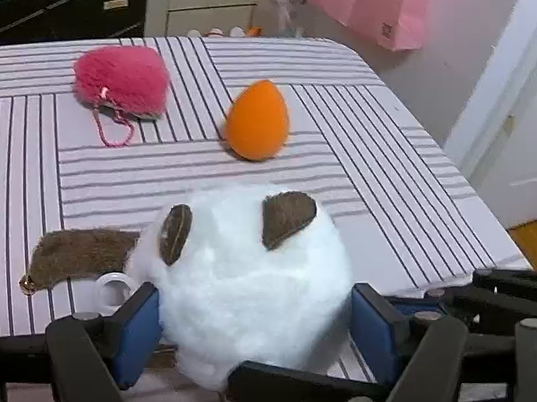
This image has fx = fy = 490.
**Question:** Suppose you skip the orange ball seen at column 257, row 119 except when it is nearer the camera than the white plush toy seen at column 249, row 267. Do you skip the orange ball seen at column 257, row 119?
**Answer:** yes

**Question:** To focus on the orange ball seen at column 257, row 119 instead of the white plush toy seen at column 249, row 267, should a photographer set the lens nearer or farther?
**Answer:** farther

